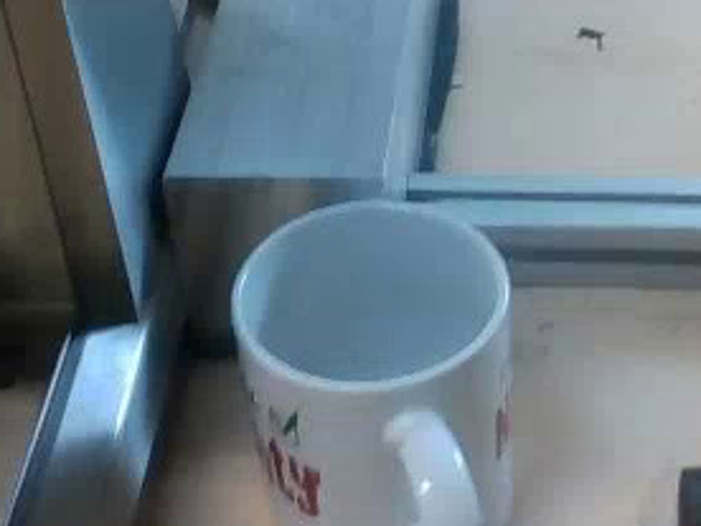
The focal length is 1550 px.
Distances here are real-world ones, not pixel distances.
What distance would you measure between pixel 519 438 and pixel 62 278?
0.164 m

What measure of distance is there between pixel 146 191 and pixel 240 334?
0.318 feet

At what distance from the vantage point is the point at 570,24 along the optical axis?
0.721m

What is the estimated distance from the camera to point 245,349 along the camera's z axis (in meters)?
0.444

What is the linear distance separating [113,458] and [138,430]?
0.023 m

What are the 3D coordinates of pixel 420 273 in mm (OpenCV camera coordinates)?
(22, 3, 491)

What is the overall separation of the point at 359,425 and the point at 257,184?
0.119m

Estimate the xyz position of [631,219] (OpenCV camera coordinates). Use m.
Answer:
(0.102, -0.016, 0.573)

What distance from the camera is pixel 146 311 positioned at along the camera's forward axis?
1.700 feet

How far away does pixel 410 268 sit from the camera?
0.491 metres

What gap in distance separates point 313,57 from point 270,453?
0.168 meters

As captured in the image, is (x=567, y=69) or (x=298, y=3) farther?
(x=567, y=69)

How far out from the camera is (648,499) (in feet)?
1.677

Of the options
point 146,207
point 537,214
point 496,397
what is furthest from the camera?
point 537,214

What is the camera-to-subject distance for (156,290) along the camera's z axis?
1.724 feet

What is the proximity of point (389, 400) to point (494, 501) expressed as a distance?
0.077 m

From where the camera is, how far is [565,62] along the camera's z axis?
2.293 ft

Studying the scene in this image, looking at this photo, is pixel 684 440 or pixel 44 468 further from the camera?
pixel 684 440

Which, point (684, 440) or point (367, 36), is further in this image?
point (367, 36)

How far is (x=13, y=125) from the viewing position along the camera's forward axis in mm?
466

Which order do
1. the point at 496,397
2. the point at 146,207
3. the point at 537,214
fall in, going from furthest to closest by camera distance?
the point at 537,214
the point at 146,207
the point at 496,397

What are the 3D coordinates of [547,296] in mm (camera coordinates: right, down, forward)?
(73, 12, 586)

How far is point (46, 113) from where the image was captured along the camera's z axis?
460mm
